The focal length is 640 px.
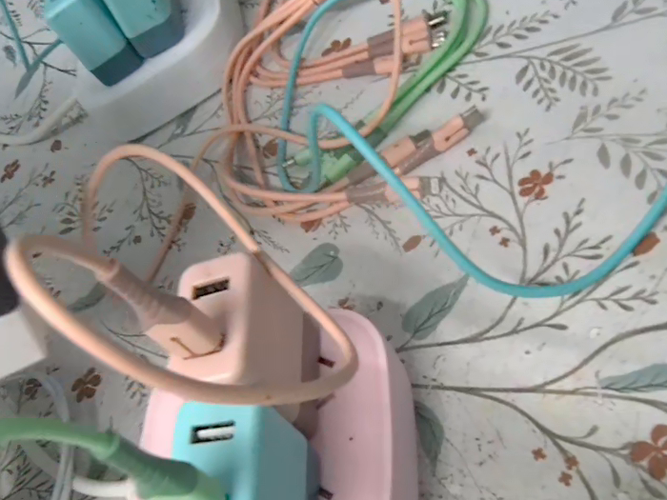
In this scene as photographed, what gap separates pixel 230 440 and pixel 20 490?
182 mm

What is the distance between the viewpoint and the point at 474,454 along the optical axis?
20.5 centimetres

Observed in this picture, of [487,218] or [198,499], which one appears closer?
[198,499]

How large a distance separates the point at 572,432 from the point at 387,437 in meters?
0.059

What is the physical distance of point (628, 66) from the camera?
0.263 metres

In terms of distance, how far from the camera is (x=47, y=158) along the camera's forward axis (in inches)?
16.73

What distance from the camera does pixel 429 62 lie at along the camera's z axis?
0.977 feet

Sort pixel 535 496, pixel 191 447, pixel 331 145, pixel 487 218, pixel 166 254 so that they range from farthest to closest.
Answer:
pixel 166 254
pixel 331 145
pixel 487 218
pixel 535 496
pixel 191 447

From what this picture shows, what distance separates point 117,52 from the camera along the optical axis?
1.165 ft

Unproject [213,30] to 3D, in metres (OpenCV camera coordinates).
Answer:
(-0.063, -0.104, 0.358)

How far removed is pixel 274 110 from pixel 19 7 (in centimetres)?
34.1

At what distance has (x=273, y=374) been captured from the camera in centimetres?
18.0

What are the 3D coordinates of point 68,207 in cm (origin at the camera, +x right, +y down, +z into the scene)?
(-15.5, -2.1, 38.5)

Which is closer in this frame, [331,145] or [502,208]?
[502,208]

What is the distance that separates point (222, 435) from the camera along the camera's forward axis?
0.160 metres

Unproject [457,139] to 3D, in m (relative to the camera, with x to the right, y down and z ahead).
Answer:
(0.052, -0.041, 0.277)

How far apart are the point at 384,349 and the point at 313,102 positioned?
16.5 cm

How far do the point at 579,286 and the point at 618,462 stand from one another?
5.7 centimetres

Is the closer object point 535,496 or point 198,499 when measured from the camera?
point 198,499

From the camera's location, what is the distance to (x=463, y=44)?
0.304m

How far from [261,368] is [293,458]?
0.025 meters

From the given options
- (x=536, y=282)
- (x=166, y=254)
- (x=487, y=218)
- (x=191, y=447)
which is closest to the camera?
(x=191, y=447)

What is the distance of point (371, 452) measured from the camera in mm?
188
